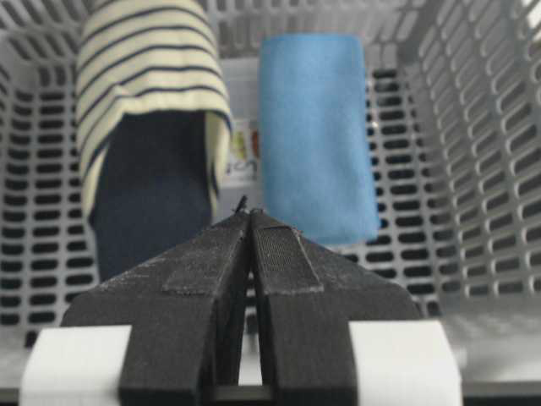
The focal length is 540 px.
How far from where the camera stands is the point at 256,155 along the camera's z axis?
0.429 m

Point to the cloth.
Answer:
(314, 136)

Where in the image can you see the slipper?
[153, 127]
